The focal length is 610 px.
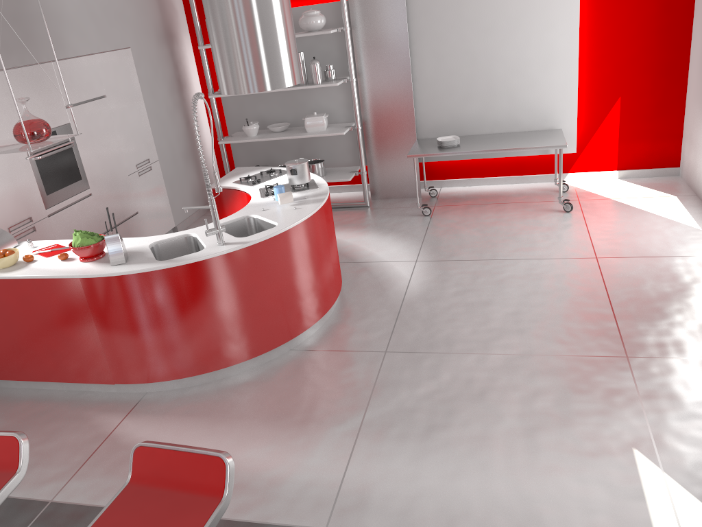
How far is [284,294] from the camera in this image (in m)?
4.08

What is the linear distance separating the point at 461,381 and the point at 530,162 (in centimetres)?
406

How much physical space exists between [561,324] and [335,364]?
1.56 m

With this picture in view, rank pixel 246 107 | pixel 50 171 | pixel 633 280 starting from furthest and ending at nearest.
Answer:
1. pixel 246 107
2. pixel 50 171
3. pixel 633 280

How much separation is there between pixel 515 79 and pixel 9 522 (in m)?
5.78

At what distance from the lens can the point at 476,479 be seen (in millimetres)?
2936

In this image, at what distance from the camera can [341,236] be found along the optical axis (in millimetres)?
6235

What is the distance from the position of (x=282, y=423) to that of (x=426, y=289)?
1840 millimetres

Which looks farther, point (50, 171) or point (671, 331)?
point (50, 171)

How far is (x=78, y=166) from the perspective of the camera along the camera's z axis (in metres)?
5.41

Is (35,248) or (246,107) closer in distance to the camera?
(35,248)

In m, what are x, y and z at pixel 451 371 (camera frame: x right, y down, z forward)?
(0.63, 0.67, 3.79)

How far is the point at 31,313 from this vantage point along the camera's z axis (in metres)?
3.88

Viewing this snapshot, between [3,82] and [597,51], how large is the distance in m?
5.58

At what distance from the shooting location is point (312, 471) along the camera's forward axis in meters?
3.13

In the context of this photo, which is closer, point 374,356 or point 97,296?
point 97,296

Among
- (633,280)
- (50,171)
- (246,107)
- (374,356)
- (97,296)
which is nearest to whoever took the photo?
(97,296)

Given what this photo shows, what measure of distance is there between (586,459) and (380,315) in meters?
1.93

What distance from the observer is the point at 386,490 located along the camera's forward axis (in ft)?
9.66

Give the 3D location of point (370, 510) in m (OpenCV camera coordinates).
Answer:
(0.09, 1.15, 2.84)

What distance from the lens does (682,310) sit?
411 centimetres

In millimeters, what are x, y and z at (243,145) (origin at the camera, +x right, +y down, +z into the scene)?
(-1309, -1435, 7418)

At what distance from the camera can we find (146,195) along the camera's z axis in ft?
21.0
